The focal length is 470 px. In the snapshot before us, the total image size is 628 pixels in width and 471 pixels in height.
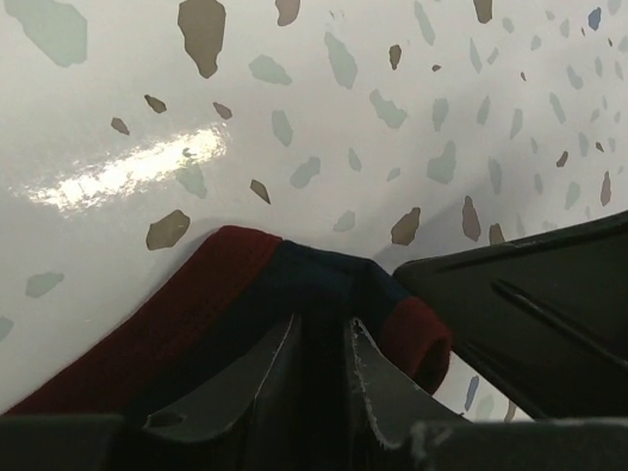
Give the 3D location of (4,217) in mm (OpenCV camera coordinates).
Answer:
(-73, -4, 114)

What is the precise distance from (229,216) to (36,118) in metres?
0.054

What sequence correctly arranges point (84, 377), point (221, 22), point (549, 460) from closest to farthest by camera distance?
point (549, 460) < point (84, 377) < point (221, 22)

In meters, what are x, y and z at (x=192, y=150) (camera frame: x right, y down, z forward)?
(-0.035, -0.025, 0.138)

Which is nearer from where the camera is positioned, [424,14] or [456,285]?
[456,285]

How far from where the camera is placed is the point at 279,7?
0.154m

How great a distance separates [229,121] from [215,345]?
0.220 feet

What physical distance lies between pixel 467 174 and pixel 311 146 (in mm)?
83

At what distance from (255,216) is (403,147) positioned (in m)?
0.070

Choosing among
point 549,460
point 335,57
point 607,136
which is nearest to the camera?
point 549,460

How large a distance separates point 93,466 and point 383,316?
11.3cm

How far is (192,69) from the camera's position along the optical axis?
0.139 meters

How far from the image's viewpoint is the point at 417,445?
0.103 feet

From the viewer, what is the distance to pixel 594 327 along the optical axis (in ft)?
0.375

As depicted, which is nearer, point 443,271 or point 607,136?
point 443,271

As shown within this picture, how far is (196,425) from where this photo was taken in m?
0.068

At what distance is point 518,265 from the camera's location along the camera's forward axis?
0.128 metres

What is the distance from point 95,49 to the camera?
12.5cm

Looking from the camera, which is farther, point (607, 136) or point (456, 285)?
point (607, 136)

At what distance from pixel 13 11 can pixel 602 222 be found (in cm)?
15.3

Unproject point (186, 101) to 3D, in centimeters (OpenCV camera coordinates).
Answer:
(-3.7, -3.8, 13.8)

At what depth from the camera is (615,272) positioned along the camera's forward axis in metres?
0.114

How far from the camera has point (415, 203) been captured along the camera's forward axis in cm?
18.7
